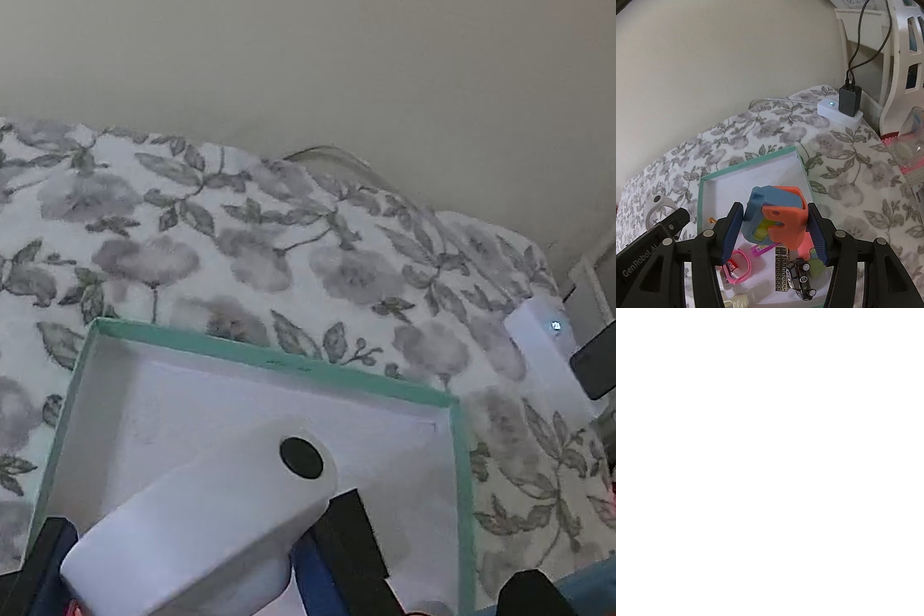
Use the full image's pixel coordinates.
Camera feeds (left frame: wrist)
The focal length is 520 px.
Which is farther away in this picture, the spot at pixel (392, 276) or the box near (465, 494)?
the spot at pixel (392, 276)
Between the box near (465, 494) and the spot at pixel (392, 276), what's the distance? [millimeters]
189 mm
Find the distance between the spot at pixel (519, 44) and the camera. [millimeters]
409 mm
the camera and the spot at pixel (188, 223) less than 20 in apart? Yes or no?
yes
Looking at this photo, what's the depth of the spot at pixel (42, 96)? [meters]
0.414 m
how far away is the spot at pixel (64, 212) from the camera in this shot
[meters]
0.344 m
